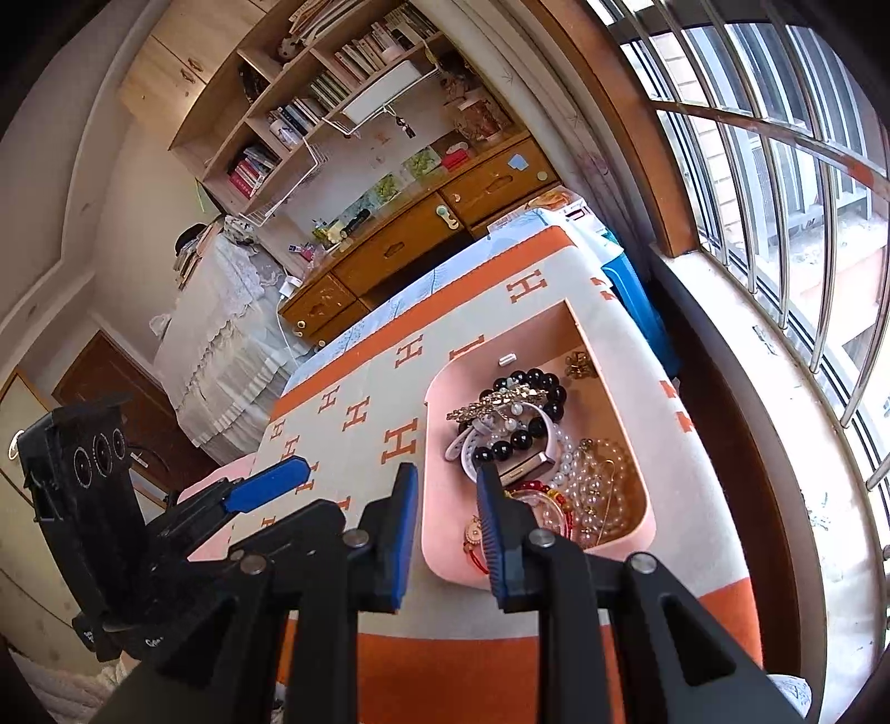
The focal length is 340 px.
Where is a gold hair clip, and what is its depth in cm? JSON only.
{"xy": [520, 393], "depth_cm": 22.2}
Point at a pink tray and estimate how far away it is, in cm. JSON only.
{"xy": [542, 343], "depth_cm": 26.4}
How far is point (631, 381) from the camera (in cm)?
21.5
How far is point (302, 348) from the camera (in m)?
1.425
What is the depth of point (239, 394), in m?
1.548
